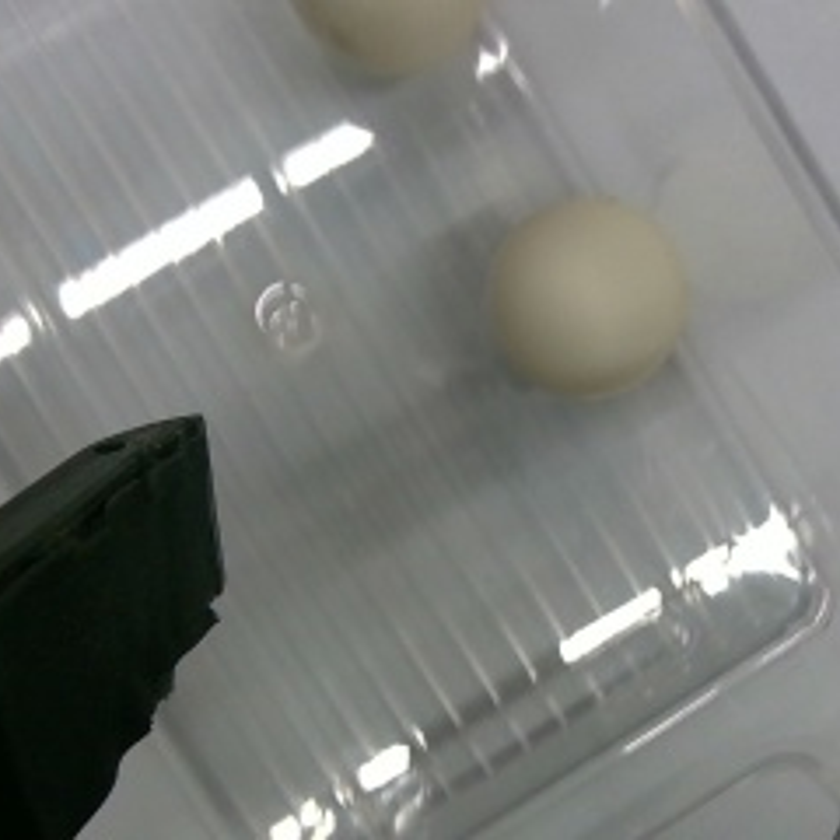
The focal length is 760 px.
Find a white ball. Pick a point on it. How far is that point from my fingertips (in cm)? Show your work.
Where the fingertips would meet: pixel (590, 464), depth: about 11.2 cm
White ball: pixel (586, 274), depth: about 15.3 cm
Forward = object depth - fingertip depth = 15.3 - 11.2 = 4.1 cm
Right of the fingertips: about 0.3 cm
Down from the fingertips: about -3.6 cm
Distance = sqrt(forward^2 + right^2 + down^2) = sqrt(4.1^2 + 0.3^2 + (-3.6)^2) = 5.5 cm
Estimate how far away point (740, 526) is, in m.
0.183
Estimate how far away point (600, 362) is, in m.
0.156
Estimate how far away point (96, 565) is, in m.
0.067
